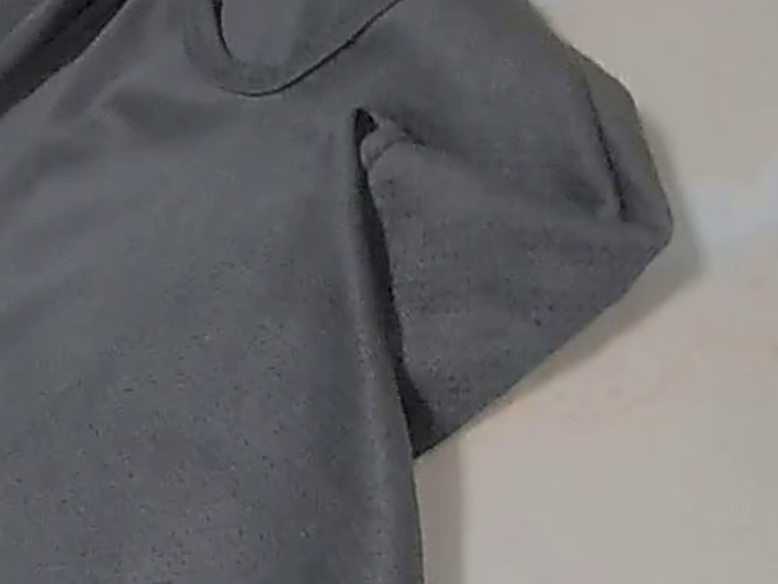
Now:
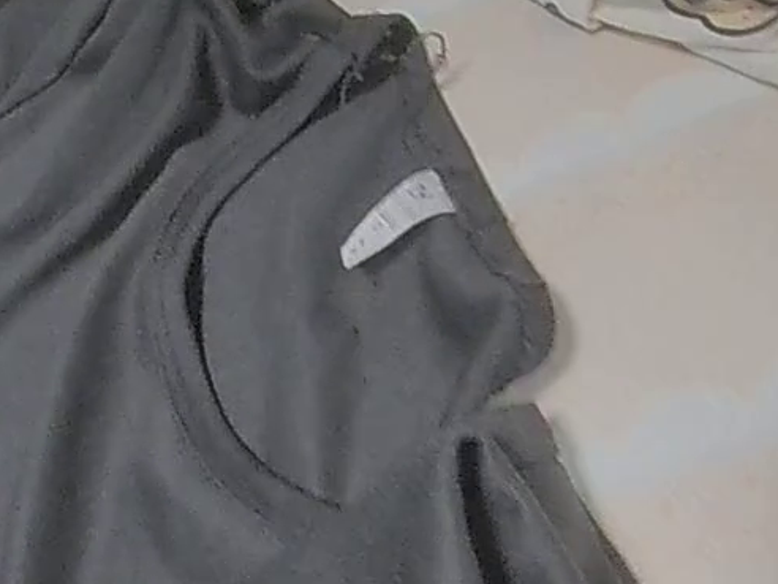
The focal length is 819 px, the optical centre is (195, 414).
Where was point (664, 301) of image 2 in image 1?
[650, 98]
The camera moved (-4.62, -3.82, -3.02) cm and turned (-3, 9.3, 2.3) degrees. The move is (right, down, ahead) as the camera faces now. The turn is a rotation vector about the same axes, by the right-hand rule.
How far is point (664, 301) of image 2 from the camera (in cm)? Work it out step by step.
Match in image 1: (650, 98)
Lens distortion: too large to triangulate
Depth ~ 16.0 cm
